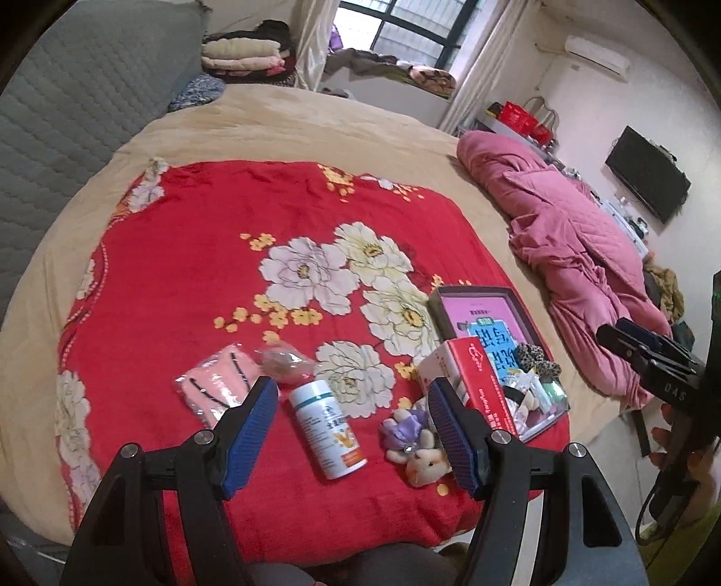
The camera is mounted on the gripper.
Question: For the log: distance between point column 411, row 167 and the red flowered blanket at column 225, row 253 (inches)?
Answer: Around 29.8 in.

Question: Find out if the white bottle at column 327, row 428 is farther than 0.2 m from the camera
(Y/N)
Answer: Y

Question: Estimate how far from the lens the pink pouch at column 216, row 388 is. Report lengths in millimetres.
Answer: About 275 mm from the camera.

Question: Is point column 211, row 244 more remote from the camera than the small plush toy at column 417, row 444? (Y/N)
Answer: Y

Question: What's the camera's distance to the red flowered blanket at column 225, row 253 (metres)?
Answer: The depth is 0.420 m.

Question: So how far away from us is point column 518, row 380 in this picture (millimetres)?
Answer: I'd say 378 mm.

